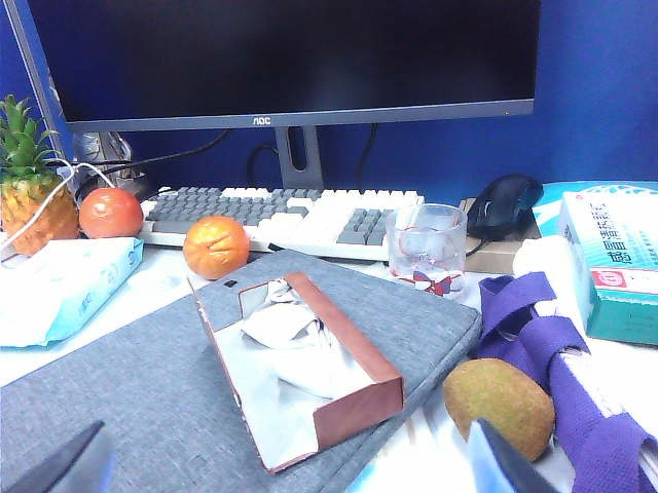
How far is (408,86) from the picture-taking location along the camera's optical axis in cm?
50.2

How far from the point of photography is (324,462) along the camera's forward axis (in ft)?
0.898

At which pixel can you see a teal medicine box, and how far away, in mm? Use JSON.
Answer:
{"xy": [613, 268], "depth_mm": 317}

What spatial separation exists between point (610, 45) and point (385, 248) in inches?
13.04

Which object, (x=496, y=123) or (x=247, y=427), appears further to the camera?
(x=496, y=123)

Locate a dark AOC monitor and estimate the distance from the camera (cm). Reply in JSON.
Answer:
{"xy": [289, 57], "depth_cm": 52.9}

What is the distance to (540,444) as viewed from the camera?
0.278m

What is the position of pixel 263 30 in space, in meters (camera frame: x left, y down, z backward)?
(0.079, -0.240, -0.525)

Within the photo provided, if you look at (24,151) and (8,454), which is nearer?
(8,454)

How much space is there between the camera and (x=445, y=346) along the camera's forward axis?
0.354m

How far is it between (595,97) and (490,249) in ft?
0.732

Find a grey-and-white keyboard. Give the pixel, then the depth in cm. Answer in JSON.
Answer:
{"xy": [289, 216], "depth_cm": 62.9}

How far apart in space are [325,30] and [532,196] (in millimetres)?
294

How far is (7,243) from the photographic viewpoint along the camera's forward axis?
0.660m

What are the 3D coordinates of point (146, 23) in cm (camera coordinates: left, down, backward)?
(22.6, -26.6, -56.4)

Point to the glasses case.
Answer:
(307,375)

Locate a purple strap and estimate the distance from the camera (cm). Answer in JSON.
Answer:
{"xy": [546, 353], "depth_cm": 30.6}

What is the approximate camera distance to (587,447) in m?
0.237

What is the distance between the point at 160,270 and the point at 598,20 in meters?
0.587

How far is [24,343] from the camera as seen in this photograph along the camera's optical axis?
1.465ft

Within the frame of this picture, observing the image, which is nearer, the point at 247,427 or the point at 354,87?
the point at 247,427

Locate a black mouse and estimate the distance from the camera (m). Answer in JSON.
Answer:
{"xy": [502, 203], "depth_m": 0.516}

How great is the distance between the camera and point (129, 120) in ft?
2.076
